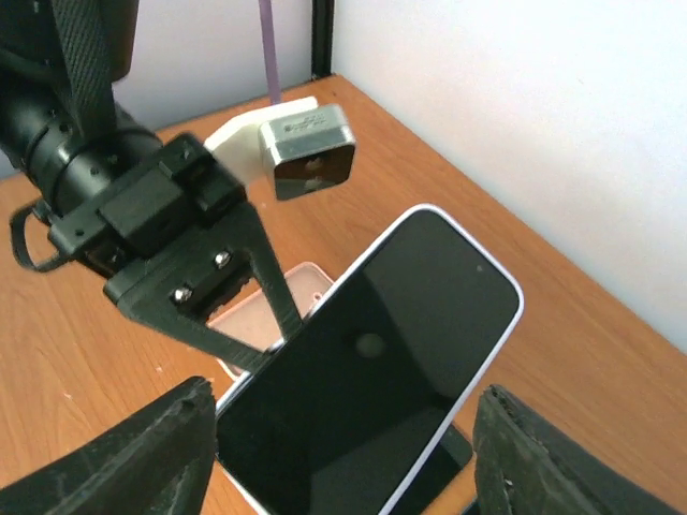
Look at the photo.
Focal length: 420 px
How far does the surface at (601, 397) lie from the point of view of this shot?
about 43.3 cm
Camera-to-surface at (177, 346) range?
about 43.4 cm
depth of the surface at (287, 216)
about 55.5 cm
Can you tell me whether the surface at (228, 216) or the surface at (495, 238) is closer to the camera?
the surface at (228, 216)
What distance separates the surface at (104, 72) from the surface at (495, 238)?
about 49.4 cm
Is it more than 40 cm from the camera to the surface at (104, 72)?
no
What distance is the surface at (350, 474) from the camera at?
about 15.9 cm
